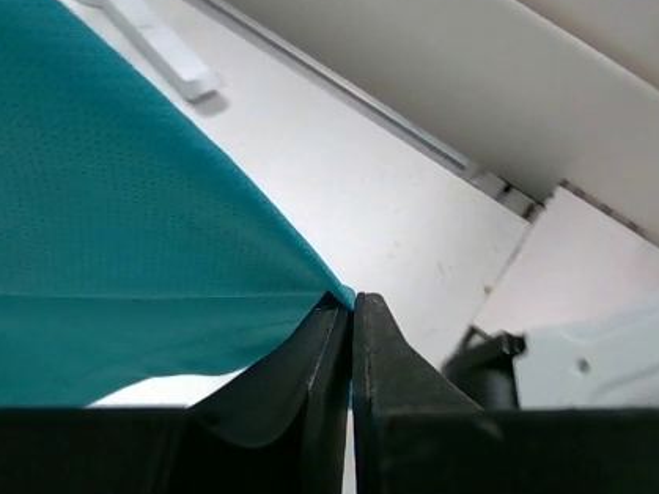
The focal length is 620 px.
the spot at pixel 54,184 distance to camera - 126 mm.
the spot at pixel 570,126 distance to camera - 527 mm.
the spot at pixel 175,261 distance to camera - 136 mm.
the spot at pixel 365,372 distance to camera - 94 mm.
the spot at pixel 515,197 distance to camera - 576 mm.
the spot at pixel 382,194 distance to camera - 534 mm.
